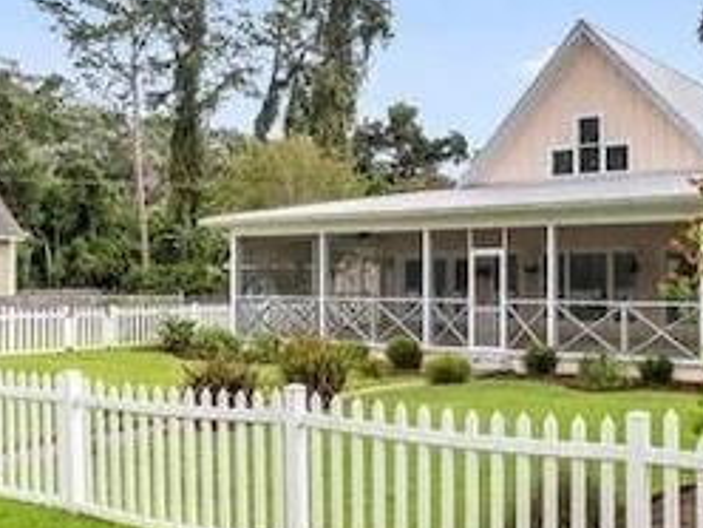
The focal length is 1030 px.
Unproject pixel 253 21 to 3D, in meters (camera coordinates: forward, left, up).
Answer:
(50.88, 4.40, 11.52)

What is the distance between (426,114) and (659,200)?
3458 cm

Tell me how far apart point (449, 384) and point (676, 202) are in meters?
4.45

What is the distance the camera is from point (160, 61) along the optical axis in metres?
50.1

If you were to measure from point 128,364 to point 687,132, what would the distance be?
36.6 feet

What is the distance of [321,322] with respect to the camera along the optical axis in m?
21.1

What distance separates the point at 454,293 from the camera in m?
22.8

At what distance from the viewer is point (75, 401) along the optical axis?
7579mm

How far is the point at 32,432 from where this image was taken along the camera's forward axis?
8.01m

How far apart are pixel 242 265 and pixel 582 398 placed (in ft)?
44.3

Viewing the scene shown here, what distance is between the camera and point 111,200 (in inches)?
1674

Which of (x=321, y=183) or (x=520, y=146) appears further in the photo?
(x=321, y=183)

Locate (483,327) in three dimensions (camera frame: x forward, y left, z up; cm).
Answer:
(1910, -247, -119)

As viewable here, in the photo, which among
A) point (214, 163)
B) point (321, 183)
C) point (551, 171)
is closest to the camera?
point (551, 171)

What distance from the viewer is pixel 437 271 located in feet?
76.3

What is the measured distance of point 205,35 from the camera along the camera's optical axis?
4991 cm

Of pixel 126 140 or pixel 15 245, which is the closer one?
pixel 15 245

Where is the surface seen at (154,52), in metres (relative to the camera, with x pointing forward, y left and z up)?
(49.99, 8.70, 9.68)

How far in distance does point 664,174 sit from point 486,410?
916 cm

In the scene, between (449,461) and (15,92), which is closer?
(449,461)

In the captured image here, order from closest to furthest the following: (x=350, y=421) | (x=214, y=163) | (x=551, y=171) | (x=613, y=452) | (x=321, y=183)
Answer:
1. (x=613, y=452)
2. (x=350, y=421)
3. (x=551, y=171)
4. (x=321, y=183)
5. (x=214, y=163)

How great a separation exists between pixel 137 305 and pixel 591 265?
33.2 feet

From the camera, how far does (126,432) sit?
23.6 ft
